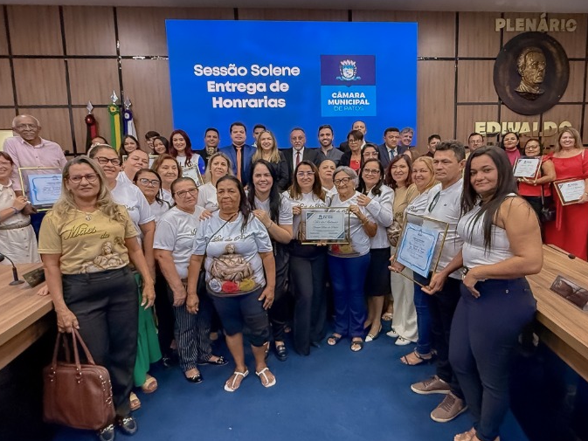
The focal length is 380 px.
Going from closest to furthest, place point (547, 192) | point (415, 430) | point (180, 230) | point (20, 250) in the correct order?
point (415, 430) → point (180, 230) → point (20, 250) → point (547, 192)

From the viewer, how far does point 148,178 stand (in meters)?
2.78

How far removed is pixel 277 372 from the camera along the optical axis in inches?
112

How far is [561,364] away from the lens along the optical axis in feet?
5.45

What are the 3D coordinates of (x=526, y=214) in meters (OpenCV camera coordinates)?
(0.95, -0.03, 1.50)

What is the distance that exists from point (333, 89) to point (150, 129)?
299cm

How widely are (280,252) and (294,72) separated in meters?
3.89

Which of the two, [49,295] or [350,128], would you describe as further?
[350,128]

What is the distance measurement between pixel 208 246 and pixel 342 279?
117 cm

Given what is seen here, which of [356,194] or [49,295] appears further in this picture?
[356,194]

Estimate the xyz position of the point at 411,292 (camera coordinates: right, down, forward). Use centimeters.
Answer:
(96, 59, 305)

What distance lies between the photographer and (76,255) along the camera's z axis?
81.1 inches

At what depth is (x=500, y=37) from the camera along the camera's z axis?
623cm

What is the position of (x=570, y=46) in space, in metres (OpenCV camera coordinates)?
(4.69, -2.96, 6.26)

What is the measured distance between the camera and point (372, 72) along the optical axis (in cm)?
596

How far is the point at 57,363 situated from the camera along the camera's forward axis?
2.06m

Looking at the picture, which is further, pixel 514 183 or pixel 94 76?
pixel 94 76

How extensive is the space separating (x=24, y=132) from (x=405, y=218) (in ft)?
11.7

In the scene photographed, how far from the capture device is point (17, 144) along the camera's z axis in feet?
12.6

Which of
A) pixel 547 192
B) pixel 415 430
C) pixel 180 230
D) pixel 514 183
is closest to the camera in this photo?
pixel 514 183

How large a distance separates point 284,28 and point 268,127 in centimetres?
149

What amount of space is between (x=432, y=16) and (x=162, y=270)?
19.7 feet

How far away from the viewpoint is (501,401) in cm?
171
